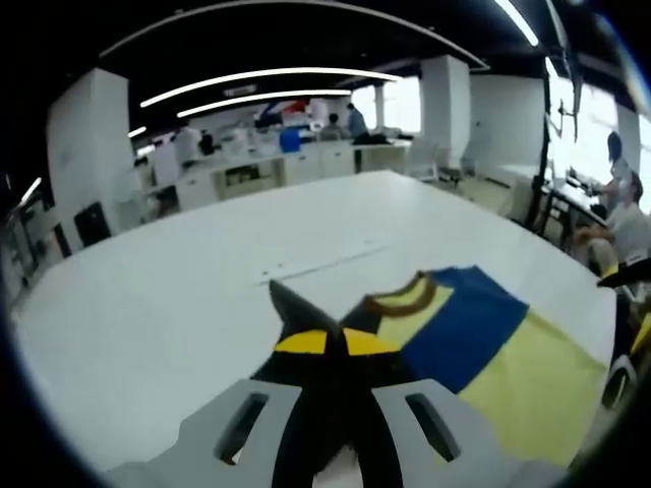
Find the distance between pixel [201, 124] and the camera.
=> 465 centimetres
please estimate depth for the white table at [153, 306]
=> 30 centimetres
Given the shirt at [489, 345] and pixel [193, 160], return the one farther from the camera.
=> Pixel [193, 160]
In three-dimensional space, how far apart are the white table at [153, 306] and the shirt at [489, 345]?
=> 57 centimetres
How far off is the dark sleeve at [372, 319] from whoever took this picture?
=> 28 centimetres
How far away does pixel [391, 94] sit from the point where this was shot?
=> 466 centimetres
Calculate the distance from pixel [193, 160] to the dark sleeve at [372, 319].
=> 431 centimetres
